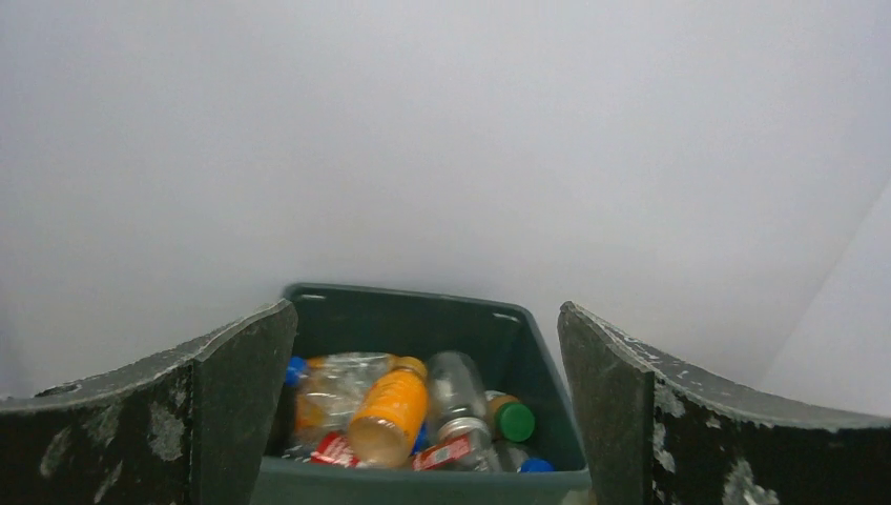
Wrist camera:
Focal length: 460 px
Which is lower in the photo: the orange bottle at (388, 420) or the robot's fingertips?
the orange bottle at (388, 420)

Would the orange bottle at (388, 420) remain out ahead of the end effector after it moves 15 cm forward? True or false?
false

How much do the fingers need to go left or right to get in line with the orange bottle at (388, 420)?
left: 4.6 cm

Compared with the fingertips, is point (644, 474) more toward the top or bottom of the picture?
bottom

